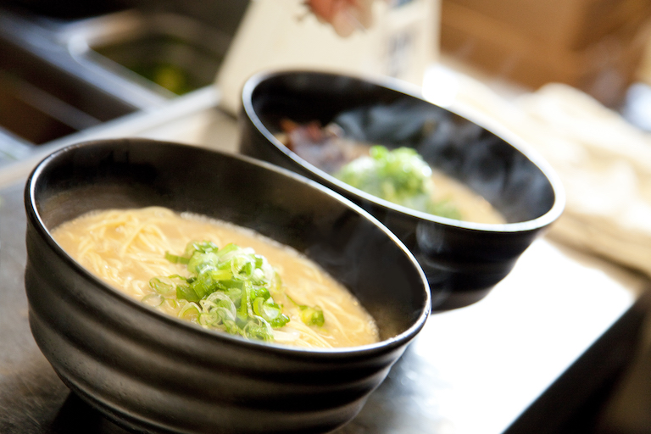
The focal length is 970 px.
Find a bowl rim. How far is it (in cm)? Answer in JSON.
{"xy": [197, 327], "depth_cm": 35.8}
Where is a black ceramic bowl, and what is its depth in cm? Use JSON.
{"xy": [442, 147], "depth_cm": 65.8}
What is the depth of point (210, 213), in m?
0.519
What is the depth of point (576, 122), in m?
0.836
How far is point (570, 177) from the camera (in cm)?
75.0
